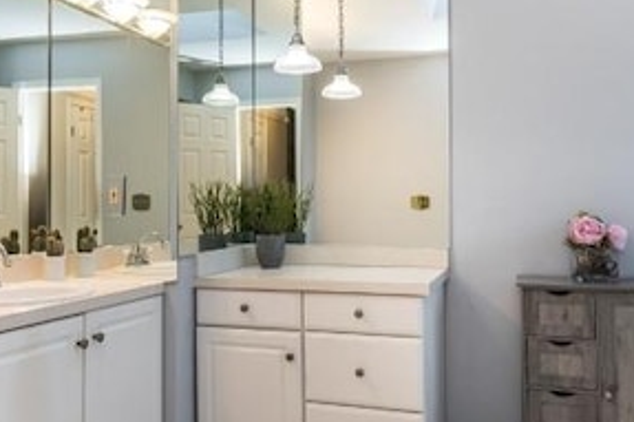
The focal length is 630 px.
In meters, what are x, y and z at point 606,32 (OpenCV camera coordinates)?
(1.22, -0.75, 2.67)

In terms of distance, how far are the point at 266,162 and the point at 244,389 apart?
118 cm

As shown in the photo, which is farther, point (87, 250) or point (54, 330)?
point (87, 250)

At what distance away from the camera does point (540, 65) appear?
275 centimetres

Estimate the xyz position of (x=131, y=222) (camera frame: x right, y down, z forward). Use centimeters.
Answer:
(-82, 5, 278)

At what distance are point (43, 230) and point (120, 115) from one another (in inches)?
23.5

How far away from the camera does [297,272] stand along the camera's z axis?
2905 mm

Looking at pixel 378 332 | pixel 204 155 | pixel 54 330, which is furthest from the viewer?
pixel 204 155

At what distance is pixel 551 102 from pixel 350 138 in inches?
37.1

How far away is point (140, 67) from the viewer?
278 centimetres

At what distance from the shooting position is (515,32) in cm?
278

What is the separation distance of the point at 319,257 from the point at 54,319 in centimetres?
146

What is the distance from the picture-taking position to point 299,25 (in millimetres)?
3285

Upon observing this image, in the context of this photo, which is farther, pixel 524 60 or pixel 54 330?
pixel 524 60

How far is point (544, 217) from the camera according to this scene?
2.75 meters

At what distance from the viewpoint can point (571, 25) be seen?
2.71m

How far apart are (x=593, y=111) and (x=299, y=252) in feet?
4.91

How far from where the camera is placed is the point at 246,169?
3.24 meters

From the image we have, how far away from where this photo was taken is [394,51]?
3062 mm

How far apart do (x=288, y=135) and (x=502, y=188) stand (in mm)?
1103

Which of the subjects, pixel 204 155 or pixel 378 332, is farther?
pixel 204 155

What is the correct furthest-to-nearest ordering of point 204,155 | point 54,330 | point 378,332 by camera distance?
point 204,155 > point 378,332 > point 54,330

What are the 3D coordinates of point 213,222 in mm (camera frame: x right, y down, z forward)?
(-490, 51, 2985)
